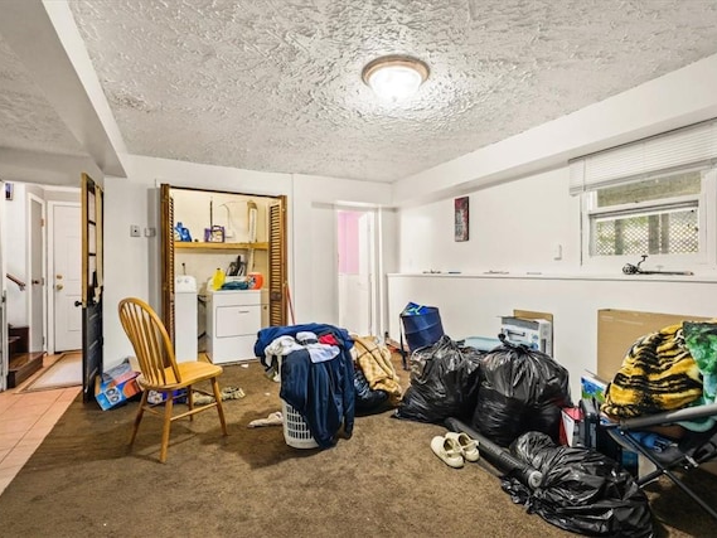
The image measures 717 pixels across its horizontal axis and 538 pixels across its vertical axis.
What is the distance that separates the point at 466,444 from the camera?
2.14m

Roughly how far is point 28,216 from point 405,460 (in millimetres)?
5145

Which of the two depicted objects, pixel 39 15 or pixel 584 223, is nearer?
pixel 39 15

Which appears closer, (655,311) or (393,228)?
(655,311)

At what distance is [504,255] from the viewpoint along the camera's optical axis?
3.62 m

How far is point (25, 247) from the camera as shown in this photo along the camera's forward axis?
4.37 m

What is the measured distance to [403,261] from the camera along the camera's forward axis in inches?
203

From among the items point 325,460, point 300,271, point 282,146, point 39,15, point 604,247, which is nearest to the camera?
point 39,15

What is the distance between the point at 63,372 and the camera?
4.00 meters

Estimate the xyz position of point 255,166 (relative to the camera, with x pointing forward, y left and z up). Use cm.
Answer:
(417, 120, 118)

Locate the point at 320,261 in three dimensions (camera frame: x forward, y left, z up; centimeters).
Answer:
(481, 51, 10)

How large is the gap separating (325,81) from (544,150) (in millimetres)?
1888

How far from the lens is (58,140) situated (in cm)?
319

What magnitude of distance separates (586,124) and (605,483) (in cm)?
238

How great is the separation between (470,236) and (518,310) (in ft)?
3.60

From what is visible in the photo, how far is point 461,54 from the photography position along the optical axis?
6.58 ft

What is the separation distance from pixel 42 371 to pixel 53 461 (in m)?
2.58

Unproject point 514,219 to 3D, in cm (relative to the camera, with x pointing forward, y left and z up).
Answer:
(351, -152, 48)

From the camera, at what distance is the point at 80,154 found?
11.7ft

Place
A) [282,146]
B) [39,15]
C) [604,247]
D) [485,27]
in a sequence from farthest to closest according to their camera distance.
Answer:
[282,146], [604,247], [485,27], [39,15]

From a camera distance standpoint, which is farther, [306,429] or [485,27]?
[306,429]

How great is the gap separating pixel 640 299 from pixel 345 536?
2.30 metres

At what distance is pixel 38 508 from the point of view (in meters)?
1.71
